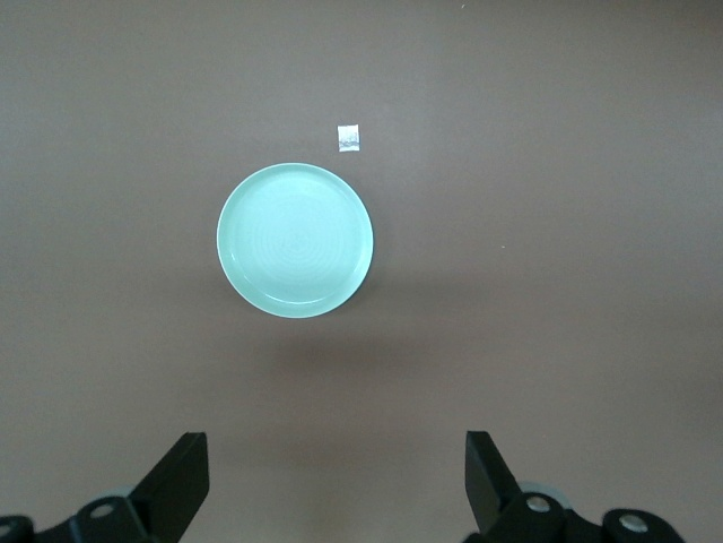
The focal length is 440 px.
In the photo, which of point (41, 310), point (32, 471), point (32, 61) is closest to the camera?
point (32, 61)

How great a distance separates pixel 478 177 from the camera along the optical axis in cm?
52.8

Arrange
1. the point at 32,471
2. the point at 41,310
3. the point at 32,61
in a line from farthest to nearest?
1. the point at 32,471
2. the point at 41,310
3. the point at 32,61

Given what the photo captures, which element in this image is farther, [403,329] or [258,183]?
[403,329]

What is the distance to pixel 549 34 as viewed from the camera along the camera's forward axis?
50.0 cm

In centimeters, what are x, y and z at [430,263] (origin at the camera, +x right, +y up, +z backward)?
(8.2, 1.7, -54.6)

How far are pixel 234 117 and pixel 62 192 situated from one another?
223mm

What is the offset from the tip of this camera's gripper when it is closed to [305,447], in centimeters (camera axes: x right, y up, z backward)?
(-6.9, -16.7, -42.2)

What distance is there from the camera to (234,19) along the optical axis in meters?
0.485

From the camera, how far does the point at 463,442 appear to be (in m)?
0.593

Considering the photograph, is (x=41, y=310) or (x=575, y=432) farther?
(x=575, y=432)

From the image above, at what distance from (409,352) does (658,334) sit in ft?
1.085

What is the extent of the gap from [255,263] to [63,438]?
0.351 meters

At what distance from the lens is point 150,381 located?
1.840ft

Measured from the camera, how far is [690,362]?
22.97 inches

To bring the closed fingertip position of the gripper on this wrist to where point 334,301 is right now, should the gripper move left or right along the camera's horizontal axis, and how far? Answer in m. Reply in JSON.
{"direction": "left", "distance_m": 0.026}

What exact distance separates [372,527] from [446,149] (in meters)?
0.520

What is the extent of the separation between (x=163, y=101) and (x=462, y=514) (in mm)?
661

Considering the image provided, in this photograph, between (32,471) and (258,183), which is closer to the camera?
(258,183)

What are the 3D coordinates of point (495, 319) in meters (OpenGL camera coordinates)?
(0.167, -0.055, -0.562)

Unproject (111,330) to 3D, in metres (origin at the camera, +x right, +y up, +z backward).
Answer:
(-0.319, -0.068, -0.547)

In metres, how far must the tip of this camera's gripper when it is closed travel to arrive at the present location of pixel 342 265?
0.379

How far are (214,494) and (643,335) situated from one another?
61.5cm

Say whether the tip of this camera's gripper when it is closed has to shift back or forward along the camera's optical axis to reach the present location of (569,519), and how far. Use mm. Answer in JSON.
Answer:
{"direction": "back", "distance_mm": 64}

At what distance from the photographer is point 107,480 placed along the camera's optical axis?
0.585m

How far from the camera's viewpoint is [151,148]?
0.508 meters

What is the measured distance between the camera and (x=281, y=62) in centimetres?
49.5
